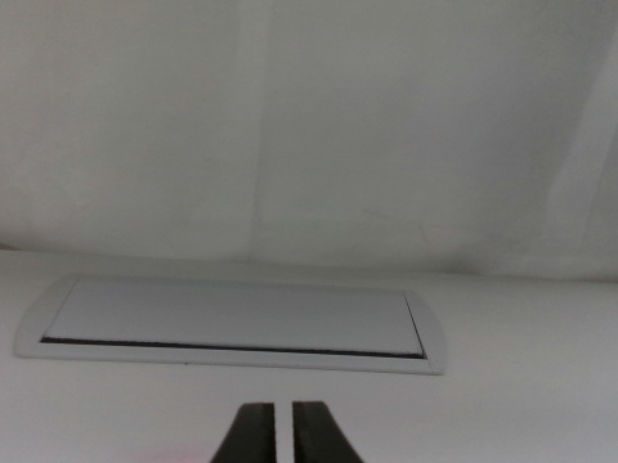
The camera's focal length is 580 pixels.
Operator: closest to cam between point (x=559, y=283) and point (x=406, y=400)? Tell me briefly.
Robot: Of point (x=559, y=283) and point (x=406, y=400), the one in front from the camera's view is point (x=406, y=400).
Operator: closest to cam between point (x=439, y=234) and point (x=473, y=408)? Tell me briefly.
Robot: Of point (x=439, y=234) and point (x=473, y=408), the one in front from the camera's view is point (x=473, y=408).
Operator: closest to cam between point (x=433, y=387) and point (x=365, y=136)? Tell me briefly.
Robot: Of point (x=433, y=387) and point (x=365, y=136), the one in front from the camera's view is point (x=433, y=387).
Operator: If I'm looking through this camera, how far away is point (x=487, y=109)? Tell me briefly.
Robot: The distance between the lens and point (x=487, y=109) is 51.2 centimeters.
